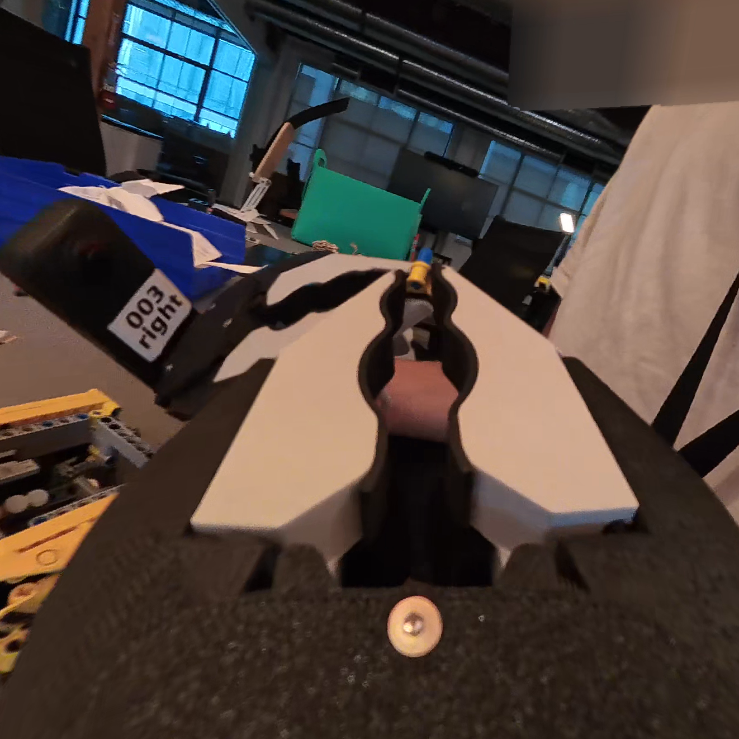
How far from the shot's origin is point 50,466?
27.1 centimetres

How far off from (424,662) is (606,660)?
0.062 feet

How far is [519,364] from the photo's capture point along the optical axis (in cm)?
9.1

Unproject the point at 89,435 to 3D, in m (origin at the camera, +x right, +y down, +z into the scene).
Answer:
(-0.150, 0.033, 0.278)

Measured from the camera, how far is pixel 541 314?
2064 millimetres

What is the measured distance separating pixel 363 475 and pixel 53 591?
4.0cm

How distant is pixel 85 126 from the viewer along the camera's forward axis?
147.5 centimetres

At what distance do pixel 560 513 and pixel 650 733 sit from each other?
0.99 inches

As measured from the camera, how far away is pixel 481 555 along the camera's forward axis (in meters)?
0.293

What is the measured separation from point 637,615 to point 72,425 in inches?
11.15

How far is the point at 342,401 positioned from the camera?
0.284 feet

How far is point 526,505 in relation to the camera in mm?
67

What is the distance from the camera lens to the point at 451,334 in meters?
0.104

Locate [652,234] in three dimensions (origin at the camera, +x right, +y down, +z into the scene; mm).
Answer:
(202, -96, 285)

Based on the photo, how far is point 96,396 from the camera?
28.7cm

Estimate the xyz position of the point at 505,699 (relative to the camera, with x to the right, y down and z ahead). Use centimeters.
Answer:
(1.4, 3.2, 4.7)
